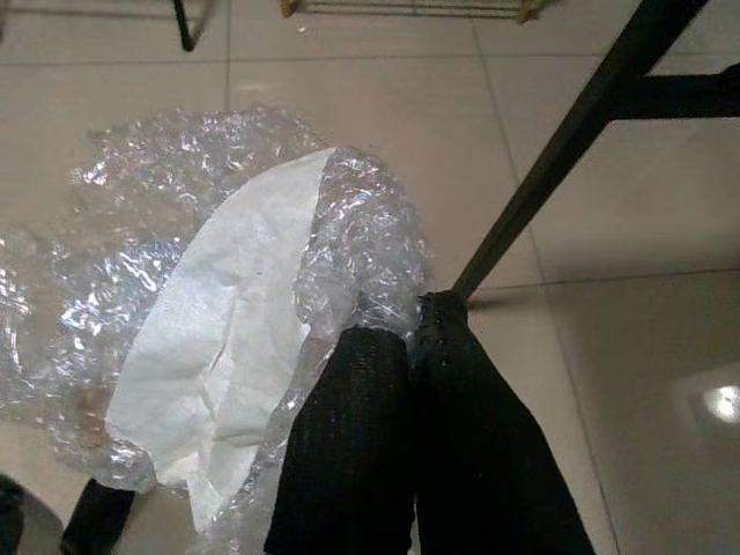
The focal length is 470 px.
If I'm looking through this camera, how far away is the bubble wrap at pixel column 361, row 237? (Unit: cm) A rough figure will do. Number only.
10
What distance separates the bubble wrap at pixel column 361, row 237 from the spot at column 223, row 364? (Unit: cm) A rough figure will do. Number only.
5
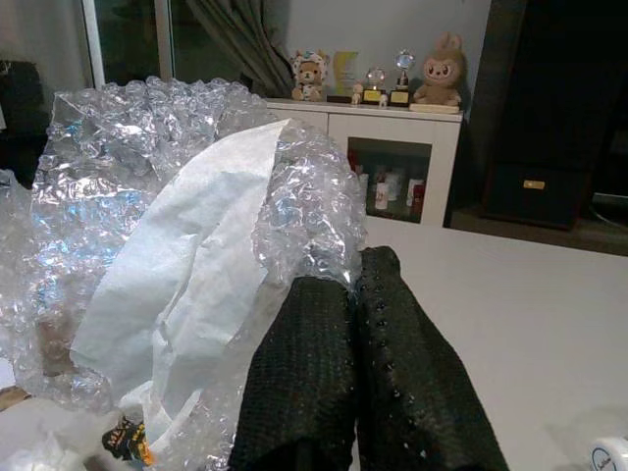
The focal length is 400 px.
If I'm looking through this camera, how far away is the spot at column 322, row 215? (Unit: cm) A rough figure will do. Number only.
10
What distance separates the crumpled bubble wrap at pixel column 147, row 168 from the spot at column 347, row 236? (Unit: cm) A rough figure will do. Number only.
7
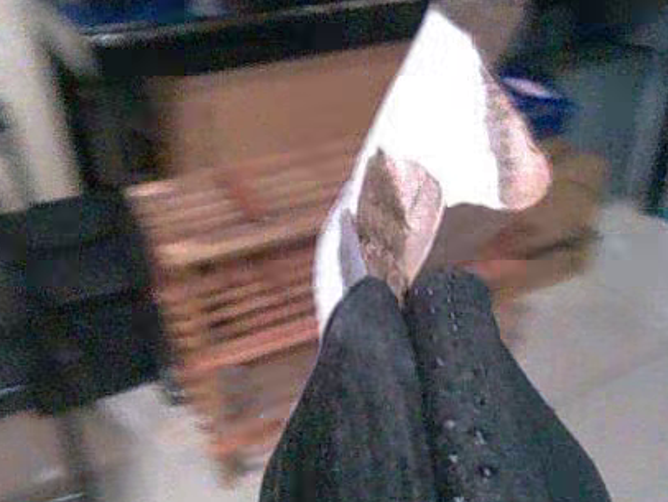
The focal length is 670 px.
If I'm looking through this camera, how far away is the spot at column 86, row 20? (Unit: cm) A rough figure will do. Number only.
99
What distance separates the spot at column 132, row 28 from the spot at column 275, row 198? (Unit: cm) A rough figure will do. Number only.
31
